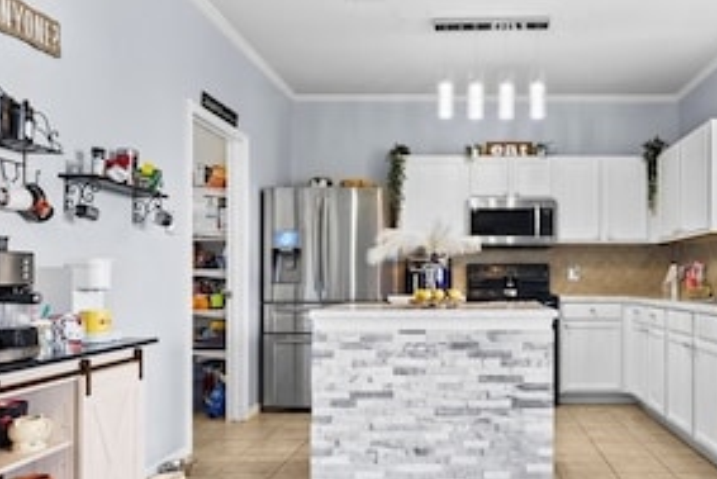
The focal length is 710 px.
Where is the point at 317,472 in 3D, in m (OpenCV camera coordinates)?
(-0.18, 1.19, 3.56)

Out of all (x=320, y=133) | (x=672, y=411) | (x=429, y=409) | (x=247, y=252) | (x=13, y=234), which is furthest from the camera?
(x=320, y=133)

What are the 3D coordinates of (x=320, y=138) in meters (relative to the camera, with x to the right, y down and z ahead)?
(-0.31, -0.95, 7.06)

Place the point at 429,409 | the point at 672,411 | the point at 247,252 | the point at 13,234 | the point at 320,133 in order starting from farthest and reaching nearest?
the point at 320,133
the point at 247,252
the point at 672,411
the point at 429,409
the point at 13,234

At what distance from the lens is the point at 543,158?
6.44 metres

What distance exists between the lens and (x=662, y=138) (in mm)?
6587

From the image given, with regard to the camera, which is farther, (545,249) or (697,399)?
(545,249)

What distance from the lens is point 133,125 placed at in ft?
12.8

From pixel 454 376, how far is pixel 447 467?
0.47m

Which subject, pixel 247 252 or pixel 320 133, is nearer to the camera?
pixel 247 252

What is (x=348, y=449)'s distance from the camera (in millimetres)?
3550

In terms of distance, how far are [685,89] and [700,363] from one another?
324 centimetres

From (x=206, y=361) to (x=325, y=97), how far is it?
2739 millimetres

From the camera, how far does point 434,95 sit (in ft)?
22.3

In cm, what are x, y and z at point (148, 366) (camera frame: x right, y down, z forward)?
(-109, 69, 395)

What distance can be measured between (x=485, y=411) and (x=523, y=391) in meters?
0.22

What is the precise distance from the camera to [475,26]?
5.01 m

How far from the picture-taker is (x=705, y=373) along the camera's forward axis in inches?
156

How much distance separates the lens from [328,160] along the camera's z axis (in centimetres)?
704

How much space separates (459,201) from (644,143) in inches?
75.9

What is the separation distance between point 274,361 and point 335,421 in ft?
8.11

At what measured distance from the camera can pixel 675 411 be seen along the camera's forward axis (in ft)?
15.0
